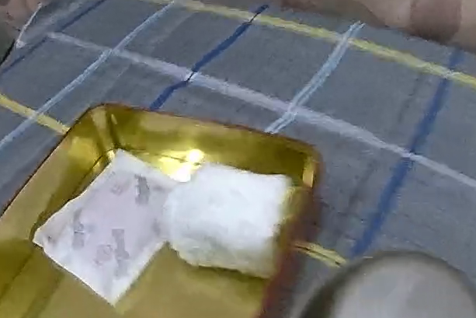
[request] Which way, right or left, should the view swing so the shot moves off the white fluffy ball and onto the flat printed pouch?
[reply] Left.
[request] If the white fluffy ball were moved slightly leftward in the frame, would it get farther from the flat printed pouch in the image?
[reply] No.
